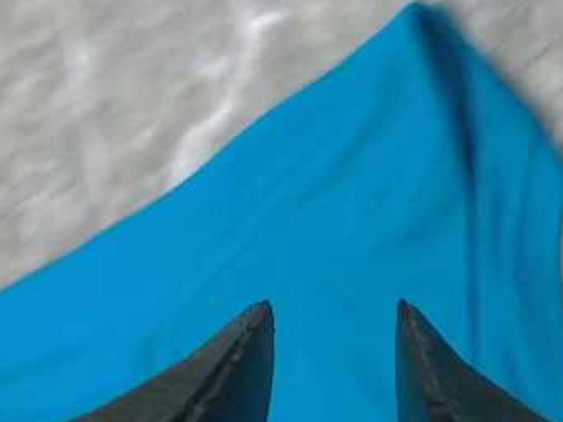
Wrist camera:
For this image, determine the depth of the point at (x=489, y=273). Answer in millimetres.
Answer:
243 millimetres
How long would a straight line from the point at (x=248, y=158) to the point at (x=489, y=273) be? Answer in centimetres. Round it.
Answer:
12 centimetres
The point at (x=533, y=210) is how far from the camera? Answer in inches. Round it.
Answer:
9 inches
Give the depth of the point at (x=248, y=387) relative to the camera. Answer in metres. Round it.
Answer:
0.12 metres
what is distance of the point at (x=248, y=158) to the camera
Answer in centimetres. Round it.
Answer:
31 centimetres
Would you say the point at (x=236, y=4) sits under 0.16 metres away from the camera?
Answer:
No
